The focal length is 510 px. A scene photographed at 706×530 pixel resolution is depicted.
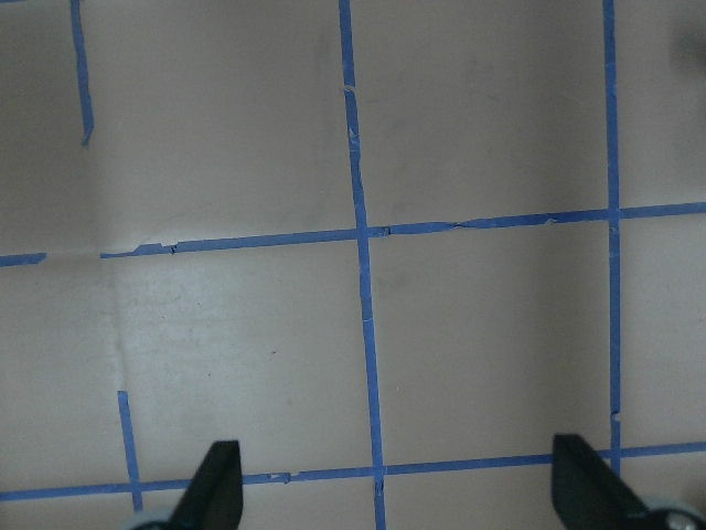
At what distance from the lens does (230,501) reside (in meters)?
0.13

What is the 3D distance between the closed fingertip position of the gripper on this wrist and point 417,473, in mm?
392

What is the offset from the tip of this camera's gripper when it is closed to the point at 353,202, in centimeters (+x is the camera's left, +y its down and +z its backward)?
(1.3, -11.6, -32.3)

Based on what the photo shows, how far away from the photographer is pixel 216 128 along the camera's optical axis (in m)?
0.47

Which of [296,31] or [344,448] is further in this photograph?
[344,448]

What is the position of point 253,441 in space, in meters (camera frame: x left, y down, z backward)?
(0.102, 0.176, -0.514)

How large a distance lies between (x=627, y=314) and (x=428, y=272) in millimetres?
197

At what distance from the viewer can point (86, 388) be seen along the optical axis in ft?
1.66

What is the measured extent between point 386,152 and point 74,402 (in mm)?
393

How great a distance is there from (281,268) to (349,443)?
0.615ft

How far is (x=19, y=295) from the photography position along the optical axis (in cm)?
49.5

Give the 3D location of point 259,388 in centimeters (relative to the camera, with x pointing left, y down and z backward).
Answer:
(9.4, 12.1, -50.7)

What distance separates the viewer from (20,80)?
47.0 cm

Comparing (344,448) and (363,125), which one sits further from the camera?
(344,448)

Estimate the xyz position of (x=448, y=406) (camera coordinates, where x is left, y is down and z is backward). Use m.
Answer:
(-0.092, 0.140, -0.509)

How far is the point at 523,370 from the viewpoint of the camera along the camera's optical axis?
50.4 centimetres

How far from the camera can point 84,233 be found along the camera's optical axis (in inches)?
19.20

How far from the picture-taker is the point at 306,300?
496 mm

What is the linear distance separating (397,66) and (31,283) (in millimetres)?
404

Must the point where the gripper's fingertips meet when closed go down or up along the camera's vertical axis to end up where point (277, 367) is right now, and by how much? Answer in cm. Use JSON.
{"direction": "down", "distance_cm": 4.3}

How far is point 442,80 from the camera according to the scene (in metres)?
0.47

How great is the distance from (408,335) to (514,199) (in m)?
0.16

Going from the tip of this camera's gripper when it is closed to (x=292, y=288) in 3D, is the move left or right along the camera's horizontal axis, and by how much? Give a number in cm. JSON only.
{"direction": "left", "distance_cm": 7.2}

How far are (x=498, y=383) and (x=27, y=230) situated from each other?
0.48 m

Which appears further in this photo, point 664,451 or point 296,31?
point 664,451
